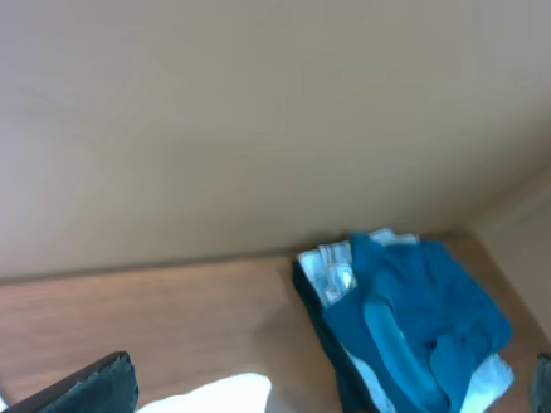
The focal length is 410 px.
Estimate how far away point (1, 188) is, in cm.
28.6
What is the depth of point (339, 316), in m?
0.473
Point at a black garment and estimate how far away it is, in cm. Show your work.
Position in the image: (354, 394)
Edges: (294, 262), (360, 412)
Span in pixels = √((360 − 294)² + (412 − 262)²) = 164 px
True span ≈ 21.1 cm
Distance from the camera = focal length × true span / span in pixels = 410 × 21.1 / 164 = 52.8 cm
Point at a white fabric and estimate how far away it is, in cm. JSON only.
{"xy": [326, 262], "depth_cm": 55.8}
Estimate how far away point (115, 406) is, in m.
0.087
